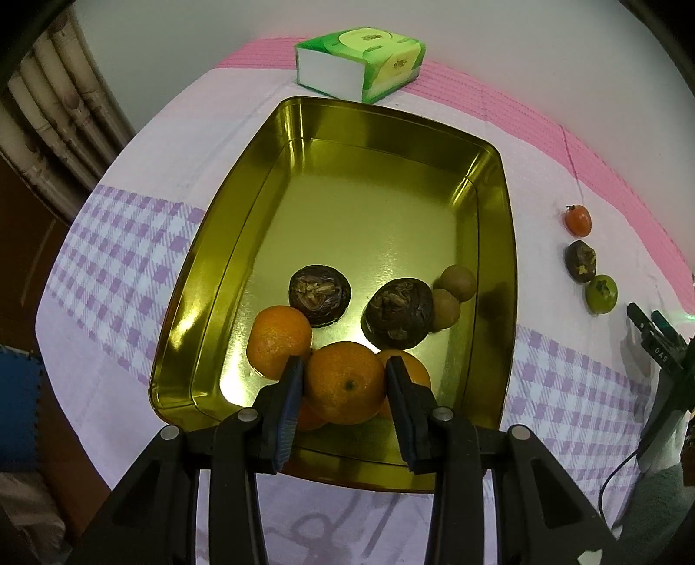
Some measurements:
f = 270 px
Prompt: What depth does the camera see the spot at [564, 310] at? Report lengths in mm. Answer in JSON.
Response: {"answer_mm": 179}

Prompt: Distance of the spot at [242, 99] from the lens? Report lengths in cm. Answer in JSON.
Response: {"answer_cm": 23.5}

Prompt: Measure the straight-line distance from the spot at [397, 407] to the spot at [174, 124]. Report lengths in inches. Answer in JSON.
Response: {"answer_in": 14.1}

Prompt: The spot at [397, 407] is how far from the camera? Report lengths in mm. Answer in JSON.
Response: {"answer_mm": 88}

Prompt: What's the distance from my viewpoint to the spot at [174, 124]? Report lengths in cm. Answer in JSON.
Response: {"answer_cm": 22.2}

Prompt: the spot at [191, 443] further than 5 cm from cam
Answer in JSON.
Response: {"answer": true}

